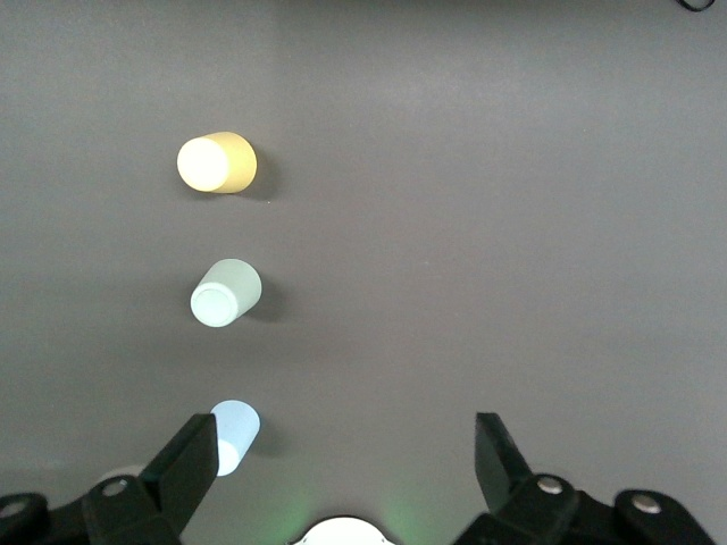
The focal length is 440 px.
Q: Determine whether the yellow cup at pixel 218,161 is wider than 5 centimetres. (Y/N)
A: Y
